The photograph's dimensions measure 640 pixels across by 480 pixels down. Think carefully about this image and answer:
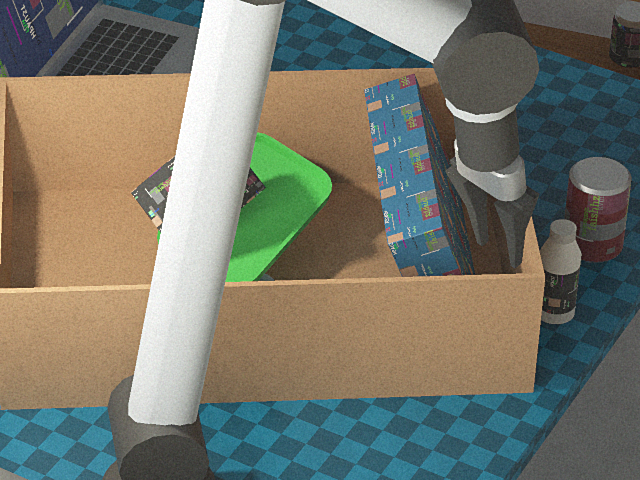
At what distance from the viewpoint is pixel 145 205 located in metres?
2.89

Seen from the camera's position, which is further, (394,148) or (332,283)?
(394,148)

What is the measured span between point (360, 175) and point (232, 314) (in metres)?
0.45

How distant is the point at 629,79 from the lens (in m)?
3.40

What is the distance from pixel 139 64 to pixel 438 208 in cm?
65.5

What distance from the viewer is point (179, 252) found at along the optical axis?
250.8cm

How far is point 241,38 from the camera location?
7.720 feet

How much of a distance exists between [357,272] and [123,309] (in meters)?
0.38

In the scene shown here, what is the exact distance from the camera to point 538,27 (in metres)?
4.88

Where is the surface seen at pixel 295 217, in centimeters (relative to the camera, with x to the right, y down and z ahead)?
(-2.9, -2.6, 301.7)

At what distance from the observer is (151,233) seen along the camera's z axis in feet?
10.23

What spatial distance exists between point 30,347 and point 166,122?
0.42 m

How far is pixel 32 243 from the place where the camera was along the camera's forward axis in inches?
121.91

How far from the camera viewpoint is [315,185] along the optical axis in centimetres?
305.1

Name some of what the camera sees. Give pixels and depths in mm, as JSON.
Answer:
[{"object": "can", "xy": [598, 207], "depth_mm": 3042}]

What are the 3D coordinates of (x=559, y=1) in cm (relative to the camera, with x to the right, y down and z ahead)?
(46.4, -46.2, 498.4)

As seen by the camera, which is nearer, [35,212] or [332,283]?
[332,283]

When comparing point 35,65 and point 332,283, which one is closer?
point 332,283
